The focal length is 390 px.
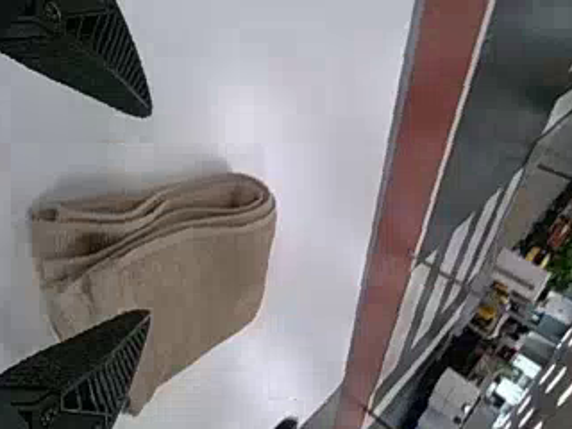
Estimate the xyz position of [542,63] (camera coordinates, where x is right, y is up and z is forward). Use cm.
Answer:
(273.8, 161.6, 396.9)

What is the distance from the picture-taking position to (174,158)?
0.32 meters

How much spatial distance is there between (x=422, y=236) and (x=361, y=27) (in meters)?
3.47

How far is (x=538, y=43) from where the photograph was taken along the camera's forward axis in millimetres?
3593

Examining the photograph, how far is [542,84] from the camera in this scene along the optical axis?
4341mm

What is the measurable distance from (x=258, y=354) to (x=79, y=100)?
43.6 cm

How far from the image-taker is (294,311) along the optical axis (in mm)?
591

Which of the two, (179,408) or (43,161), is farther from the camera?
(179,408)

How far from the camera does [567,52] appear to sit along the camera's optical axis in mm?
4544

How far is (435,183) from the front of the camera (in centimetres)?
321.3

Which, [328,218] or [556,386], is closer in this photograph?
[328,218]

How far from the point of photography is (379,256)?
9.996ft

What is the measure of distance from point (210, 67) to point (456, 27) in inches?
96.18

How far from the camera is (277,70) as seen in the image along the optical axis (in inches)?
13.93

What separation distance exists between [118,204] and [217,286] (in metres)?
0.12

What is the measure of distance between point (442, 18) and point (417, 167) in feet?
3.34

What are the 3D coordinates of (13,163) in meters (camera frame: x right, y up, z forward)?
(-0.165, 0.031, 0.241)

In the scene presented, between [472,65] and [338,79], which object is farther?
[472,65]

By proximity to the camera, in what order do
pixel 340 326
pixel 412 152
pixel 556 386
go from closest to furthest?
pixel 340 326, pixel 412 152, pixel 556 386

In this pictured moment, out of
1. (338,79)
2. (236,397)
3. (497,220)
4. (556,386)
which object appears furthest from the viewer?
(556,386)

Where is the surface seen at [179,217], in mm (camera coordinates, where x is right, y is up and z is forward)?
(-84, -2, 312)

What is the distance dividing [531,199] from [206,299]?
28.255 feet

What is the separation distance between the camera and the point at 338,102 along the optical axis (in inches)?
17.27
